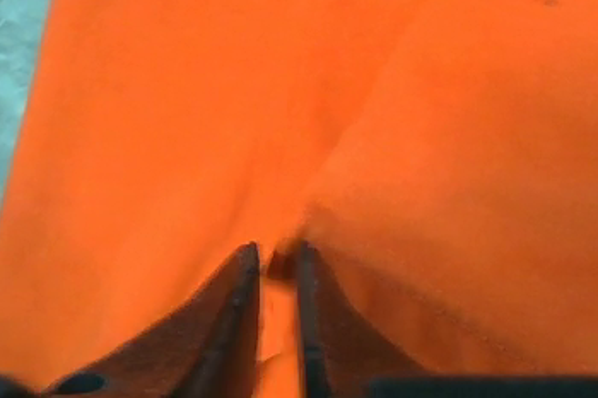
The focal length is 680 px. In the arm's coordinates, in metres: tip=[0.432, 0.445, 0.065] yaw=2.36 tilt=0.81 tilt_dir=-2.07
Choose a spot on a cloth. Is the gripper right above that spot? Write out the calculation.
Cloth: at (482, 33)
Spot straight below the gripper: (311, 238)
Error right in the picture ≈ 0.041 m
Error up in the picture ≈ 0.052 m
Picture right, in the arm's axes = (cos(yaw), sin(yaw)) = (cos(2.36), sin(2.36)) = (-0.710, 0.704)
Picture up, in the arm's axes = (-sin(yaw), cos(yaw)) = (-0.704, -0.710)
Move = error right * picture right + error up * picture up = 0.041 * (-0.710, 0.704) + 0.052 * (-0.704, -0.710) = (-0.066, -0.008) m
Target = tip + move = (0.432, 0.445) + (-0.066, -0.008) = (0.366, 0.437) m
Distance to move = sqrt((-0.066)^2 + (-0.008)^2) = 0.066 m
Lined up (within 0.02 m)? 0.066 >= 0.02, so no
